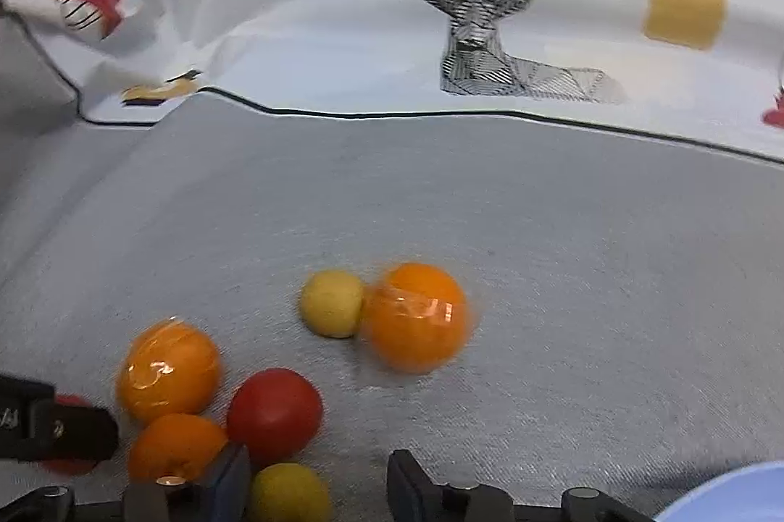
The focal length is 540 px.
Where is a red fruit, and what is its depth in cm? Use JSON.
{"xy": [277, 410], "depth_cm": 17.5}
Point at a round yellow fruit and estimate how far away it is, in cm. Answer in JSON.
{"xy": [330, 296], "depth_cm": 20.3}
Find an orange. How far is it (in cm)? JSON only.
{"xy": [169, 371], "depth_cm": 18.2}
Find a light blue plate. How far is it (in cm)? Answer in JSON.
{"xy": [740, 518], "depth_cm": 13.3}
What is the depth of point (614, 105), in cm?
27.8
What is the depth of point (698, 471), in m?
0.158
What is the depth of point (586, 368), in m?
0.191
